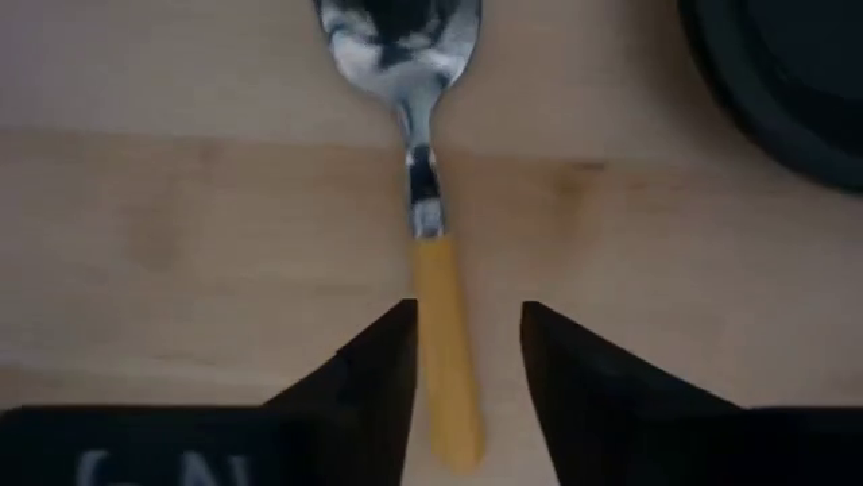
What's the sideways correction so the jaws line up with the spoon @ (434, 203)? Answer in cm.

left by 1.0 centimeters

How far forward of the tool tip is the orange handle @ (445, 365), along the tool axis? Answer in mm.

~35 millimeters

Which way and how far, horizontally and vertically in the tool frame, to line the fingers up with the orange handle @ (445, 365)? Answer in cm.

left by 0.7 centimeters; down by 3.7 centimeters

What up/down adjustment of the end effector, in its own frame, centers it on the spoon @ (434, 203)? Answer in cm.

up by 2.2 centimeters

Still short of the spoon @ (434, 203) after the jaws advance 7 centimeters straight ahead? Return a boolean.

false

